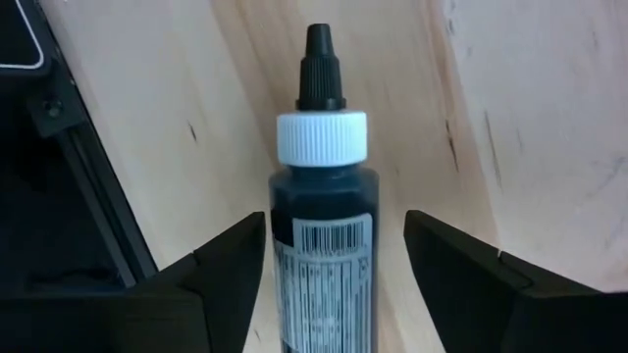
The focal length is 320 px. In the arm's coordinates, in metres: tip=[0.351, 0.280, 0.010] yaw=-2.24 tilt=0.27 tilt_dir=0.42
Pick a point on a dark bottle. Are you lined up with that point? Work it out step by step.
Dark bottle: at (322, 265)
Where the gripper would land: (343, 228)
Gap right in the picture ≈ -0.002 m
Gap up in the picture ≈ -0.002 m
Picture right, in the arm's axes = (cos(yaw), sin(yaw)) = (cos(-2.24), sin(-2.24)) = (-0.620, -0.784)
Picture up, in the arm's axes = (-sin(yaw), cos(yaw)) = (0.784, -0.620)
Move = gap right * picture right + gap up * picture up = -0.002 * (-0.620, -0.784) + (-0.002) * (0.784, -0.620) = (0.000, 0.003) m
Goal = tip + move = (0.351, 0.280) + (0.000, 0.003) = (0.351, 0.283) m
Length of the move = sqrt(0.000^2 + 0.003^2) = 0.003 m
Lined up (within 0.02 m)? 0.003 < 0.02, so yes
